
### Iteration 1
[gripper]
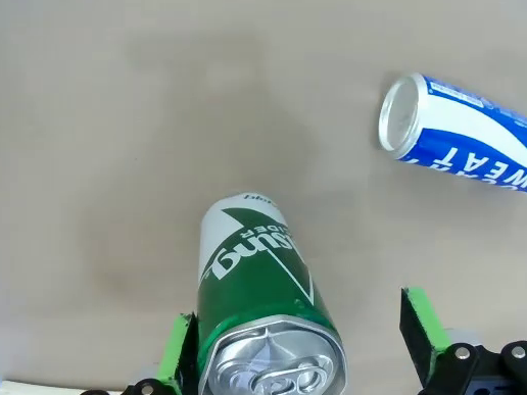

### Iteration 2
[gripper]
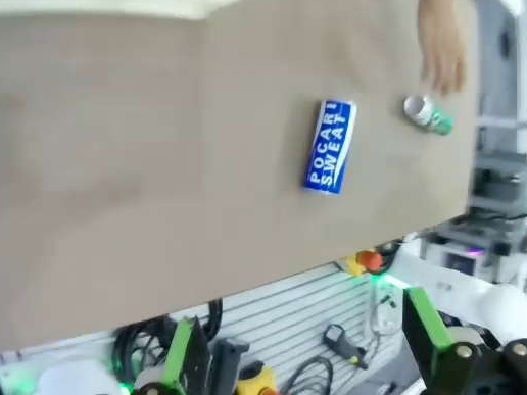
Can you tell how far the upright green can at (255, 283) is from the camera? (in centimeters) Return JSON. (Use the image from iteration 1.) {"result_cm": 12.7}
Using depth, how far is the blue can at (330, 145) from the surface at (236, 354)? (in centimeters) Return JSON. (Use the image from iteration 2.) {"result_cm": 41.0}
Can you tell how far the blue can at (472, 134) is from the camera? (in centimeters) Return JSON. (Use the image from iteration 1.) {"result_cm": 18.0}
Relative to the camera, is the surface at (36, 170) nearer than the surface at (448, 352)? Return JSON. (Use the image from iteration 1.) {"result": false}
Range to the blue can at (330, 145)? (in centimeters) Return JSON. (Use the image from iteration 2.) {"result_cm": 49.6}
